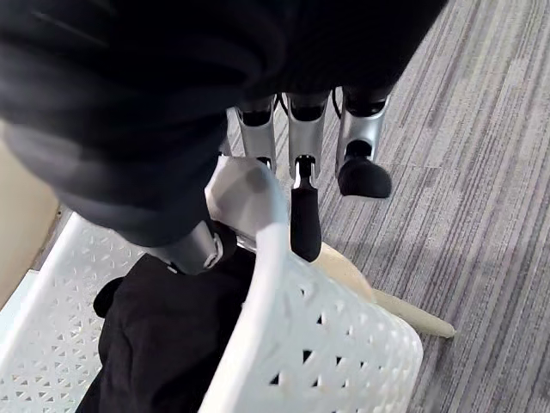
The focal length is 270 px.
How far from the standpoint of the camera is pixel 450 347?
406 millimetres

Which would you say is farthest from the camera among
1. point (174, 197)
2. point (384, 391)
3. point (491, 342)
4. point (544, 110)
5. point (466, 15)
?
point (466, 15)

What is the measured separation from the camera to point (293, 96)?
118 millimetres

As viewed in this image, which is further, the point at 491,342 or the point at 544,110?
the point at 544,110

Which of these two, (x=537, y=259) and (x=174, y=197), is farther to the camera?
(x=537, y=259)

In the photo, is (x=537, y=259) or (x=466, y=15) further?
(x=466, y=15)

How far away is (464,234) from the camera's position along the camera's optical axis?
455mm

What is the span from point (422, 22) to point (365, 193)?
0.059m

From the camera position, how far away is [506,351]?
37.0cm

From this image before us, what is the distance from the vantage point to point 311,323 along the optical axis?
10.8 cm

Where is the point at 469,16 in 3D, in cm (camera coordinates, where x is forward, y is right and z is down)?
(61.9, 48.0, -46.9)

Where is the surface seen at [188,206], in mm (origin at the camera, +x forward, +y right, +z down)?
(78, -21, -4)

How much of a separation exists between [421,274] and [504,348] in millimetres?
141

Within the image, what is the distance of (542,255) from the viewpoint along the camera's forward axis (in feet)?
1.277

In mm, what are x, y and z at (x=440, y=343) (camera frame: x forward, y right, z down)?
(414, 272, 189)

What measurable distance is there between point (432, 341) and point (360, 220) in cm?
24.2

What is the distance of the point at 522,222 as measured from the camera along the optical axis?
419 millimetres

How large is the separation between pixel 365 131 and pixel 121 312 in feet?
0.550

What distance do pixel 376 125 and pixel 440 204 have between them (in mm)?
470

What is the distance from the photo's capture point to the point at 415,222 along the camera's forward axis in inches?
19.91

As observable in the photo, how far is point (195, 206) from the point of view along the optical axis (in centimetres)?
8.1

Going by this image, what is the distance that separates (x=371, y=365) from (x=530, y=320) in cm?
38.9

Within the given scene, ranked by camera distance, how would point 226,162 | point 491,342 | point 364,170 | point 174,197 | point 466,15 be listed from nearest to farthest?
1. point 174,197
2. point 364,170
3. point 226,162
4. point 491,342
5. point 466,15
